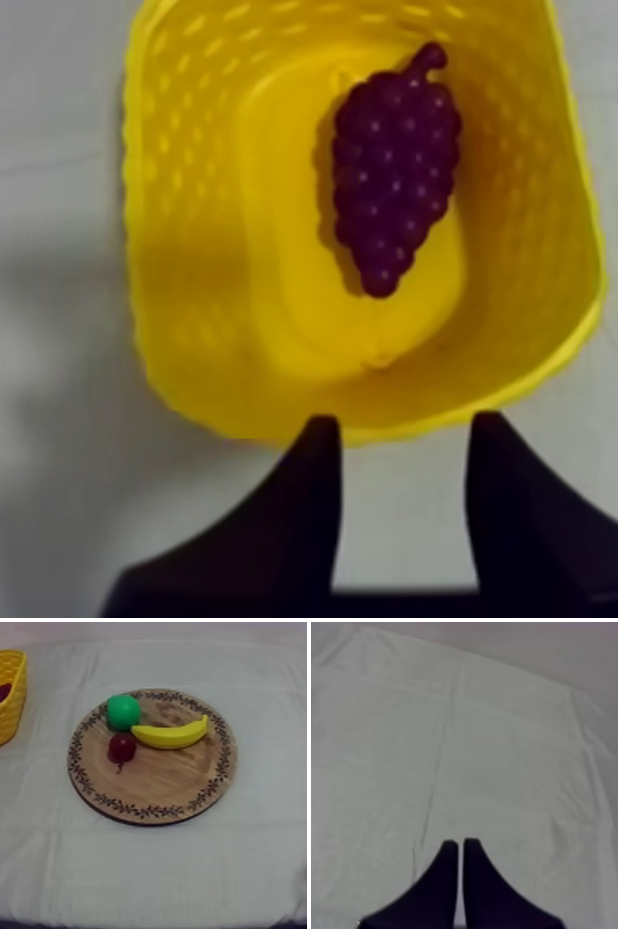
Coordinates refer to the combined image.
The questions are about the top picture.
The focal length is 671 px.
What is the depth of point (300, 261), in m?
0.371
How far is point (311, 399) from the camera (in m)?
0.331
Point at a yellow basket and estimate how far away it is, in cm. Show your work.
Pixel: (180, 263)
Endpoints: (125, 207), (597, 207)
Size in the image = 597 - 125 = 472 px
Real size ≈ 19.3 cm
Distance from the camera = focal length * real size / size in the image = 671 * 19.3 / 472 = 27.4 cm
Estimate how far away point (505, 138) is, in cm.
33.1
